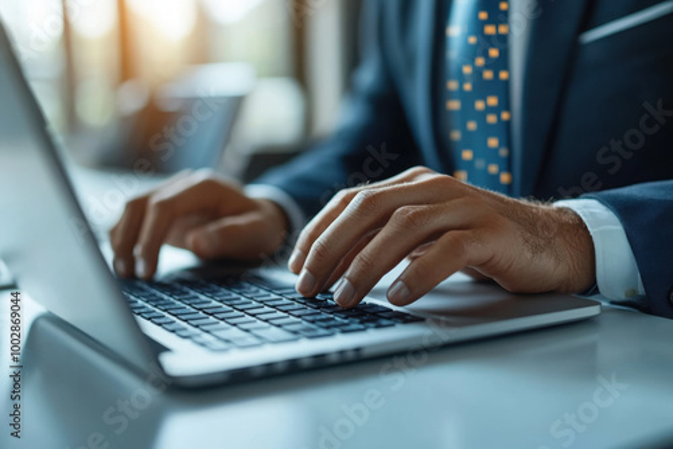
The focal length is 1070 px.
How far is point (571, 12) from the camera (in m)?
0.95
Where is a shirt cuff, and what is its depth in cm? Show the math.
Location: (609, 250)
Endpoints: (586, 199), (631, 299)
Apparent size = √((631 − 586)² + (299 − 199)²) = 110 px
True size ≈ 7.3 cm
Depth = focal length × true size / apparent size = 1070 × 7.3 / 110 = 71.0 cm
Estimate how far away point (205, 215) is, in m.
0.94
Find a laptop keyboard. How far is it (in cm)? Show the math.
Location: (251, 313)
Endpoints: (129, 303), (420, 319)
Apparent size = √((420 − 129)² + (319 − 303)²) = 291 px
True size ≈ 17.6 cm
Depth = focal length × true size / apparent size = 1070 × 17.6 / 291 = 64.7 cm
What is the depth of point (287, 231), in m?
0.99
